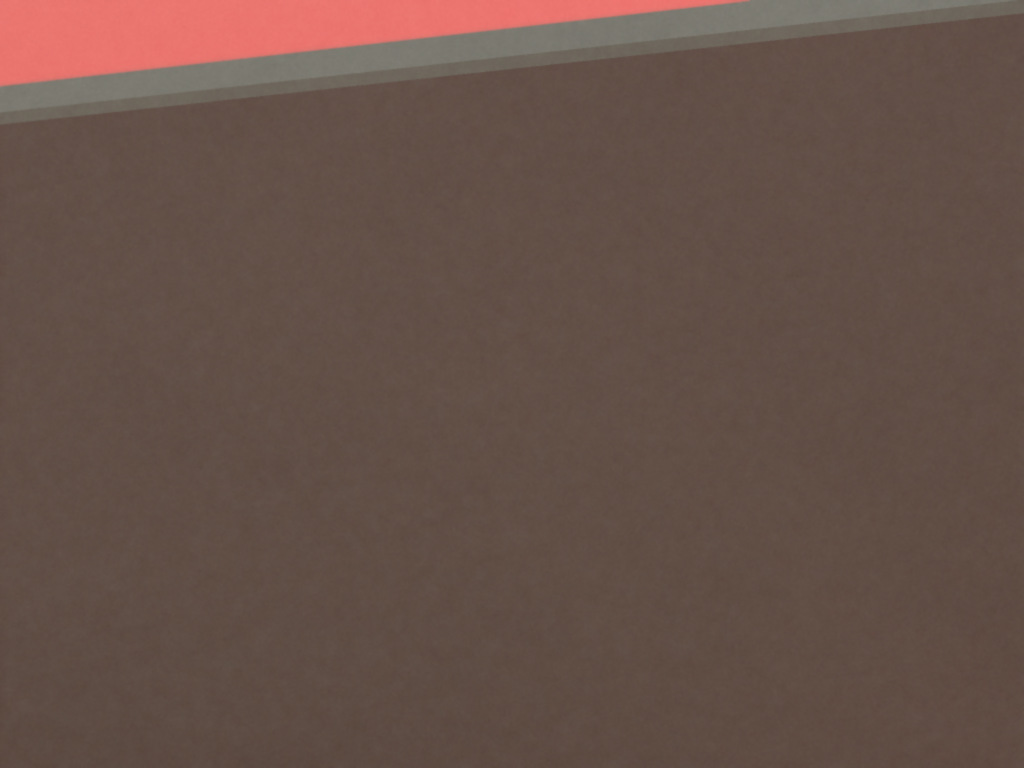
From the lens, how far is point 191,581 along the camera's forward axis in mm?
257

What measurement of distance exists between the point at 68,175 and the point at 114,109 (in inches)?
0.47

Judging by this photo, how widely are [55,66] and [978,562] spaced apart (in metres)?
0.73

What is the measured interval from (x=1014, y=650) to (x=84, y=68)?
71.5cm

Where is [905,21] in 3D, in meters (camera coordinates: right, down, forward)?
(0.041, -0.038, 0.182)

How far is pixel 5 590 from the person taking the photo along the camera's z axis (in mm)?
263

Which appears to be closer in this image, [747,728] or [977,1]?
[977,1]

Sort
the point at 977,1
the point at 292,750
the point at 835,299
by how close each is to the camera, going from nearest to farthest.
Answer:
the point at 977,1
the point at 835,299
the point at 292,750

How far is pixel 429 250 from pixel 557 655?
3.06 inches

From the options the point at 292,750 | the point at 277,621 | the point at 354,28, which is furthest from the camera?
the point at 354,28

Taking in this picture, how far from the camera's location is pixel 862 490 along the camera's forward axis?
22.9 cm

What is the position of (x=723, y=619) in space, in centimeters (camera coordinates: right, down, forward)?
(3.0, 3.4, 25.0)

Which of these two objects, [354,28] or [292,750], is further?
[354,28]

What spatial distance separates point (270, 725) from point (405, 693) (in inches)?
1.00

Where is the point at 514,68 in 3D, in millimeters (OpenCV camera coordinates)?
(0, -34, 190)

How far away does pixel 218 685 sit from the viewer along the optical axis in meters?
0.27

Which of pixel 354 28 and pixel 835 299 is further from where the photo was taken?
pixel 354 28

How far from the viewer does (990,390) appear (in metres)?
0.21

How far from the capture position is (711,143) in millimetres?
194

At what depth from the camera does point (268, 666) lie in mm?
269

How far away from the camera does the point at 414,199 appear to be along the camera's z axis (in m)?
0.20

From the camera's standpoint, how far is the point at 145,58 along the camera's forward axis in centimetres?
87.0
